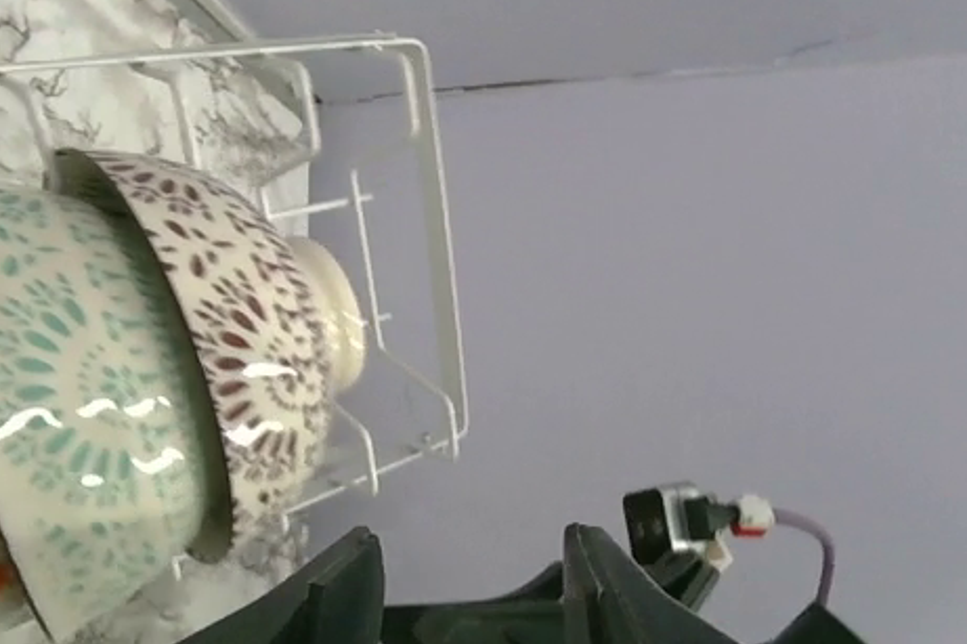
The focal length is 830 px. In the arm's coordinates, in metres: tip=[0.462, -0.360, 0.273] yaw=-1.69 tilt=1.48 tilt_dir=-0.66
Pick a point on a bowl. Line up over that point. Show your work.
Bowl: pixel (53, 324)
Where the gripper would land: (55, 546)
Gap right in the picture ~ -0.009 m
Gap up in the picture ~ 0.043 m
Picture right, in the arm's axes = (cos(yaw), sin(yaw)) = (cos(-1.69), sin(-1.69)) = (-0.119, -0.993)
Picture up, in the arm's axes = (-sin(yaw), cos(yaw)) = (0.993, -0.119)
Move = gap right * picture right + gap up * picture up = -0.009 * (-0.119, -0.993) + 0.043 * (0.993, -0.119) = (0.044, 0.004) m
Goal = tip + move = (0.462, -0.360) + (0.044, 0.004) = (0.506, -0.356) m
Length of the move = sqrt(0.044**2 + 0.004**2) = 0.044 m
Already lined up (within 0.02 m)? 0.044 >= 0.02, so no
